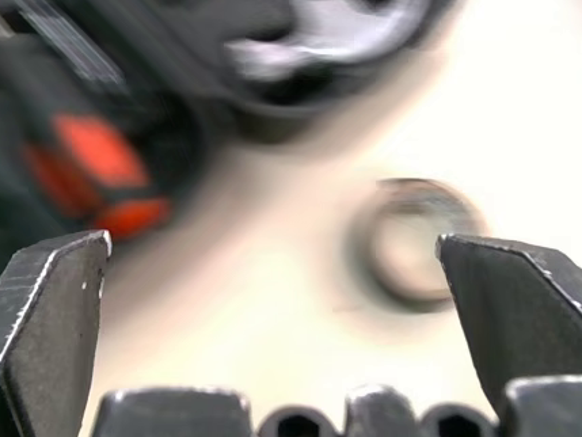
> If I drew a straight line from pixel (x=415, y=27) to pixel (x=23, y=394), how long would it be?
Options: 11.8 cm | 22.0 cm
22.0 cm
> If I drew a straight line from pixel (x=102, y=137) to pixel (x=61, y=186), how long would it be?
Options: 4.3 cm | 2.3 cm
2.3 cm
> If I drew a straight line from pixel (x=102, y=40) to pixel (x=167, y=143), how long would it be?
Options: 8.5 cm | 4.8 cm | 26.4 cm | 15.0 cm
4.8 cm
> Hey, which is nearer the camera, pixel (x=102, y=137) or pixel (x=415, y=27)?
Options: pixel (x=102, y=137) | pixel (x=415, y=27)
pixel (x=102, y=137)
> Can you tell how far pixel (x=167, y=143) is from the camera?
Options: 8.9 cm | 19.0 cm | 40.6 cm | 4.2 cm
19.0 cm
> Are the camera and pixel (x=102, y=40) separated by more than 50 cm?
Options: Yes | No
No
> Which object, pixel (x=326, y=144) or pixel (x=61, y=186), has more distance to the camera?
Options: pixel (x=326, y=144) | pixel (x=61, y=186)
pixel (x=326, y=144)
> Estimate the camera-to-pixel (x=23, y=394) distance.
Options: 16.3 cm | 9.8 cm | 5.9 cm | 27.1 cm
5.9 cm
